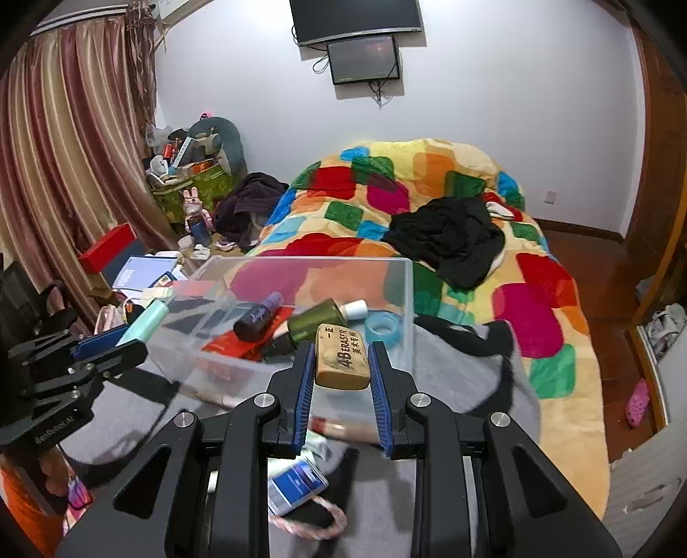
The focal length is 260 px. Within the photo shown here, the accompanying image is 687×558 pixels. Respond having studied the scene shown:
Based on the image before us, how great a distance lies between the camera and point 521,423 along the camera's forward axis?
169mm

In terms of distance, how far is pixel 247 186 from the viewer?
1.04 metres

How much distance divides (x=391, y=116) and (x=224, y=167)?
1.16 m

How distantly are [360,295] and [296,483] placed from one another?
0.21 m

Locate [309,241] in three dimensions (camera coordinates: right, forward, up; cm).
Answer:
(-6.2, 58.2, 9.5)

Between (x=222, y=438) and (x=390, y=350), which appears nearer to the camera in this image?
(x=222, y=438)

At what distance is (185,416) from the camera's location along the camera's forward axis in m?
0.07

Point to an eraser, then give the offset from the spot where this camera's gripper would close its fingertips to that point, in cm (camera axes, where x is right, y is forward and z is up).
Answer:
[342,358], offset (0.1, -1.3, 0.3)

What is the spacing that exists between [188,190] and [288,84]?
0.95m

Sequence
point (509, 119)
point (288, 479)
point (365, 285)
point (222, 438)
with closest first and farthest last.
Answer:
point (222, 438), point (288, 479), point (365, 285), point (509, 119)

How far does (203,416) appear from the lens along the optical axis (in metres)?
0.22

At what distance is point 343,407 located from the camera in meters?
0.19

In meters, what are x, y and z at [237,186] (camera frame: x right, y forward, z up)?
(-0.434, 1.034, 0.423)

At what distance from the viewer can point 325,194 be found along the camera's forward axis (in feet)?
2.54

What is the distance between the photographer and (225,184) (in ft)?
5.37

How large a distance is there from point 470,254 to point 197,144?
184.2cm

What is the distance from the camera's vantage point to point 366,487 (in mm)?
156

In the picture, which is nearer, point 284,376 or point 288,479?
point 284,376

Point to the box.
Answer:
(403, 292)
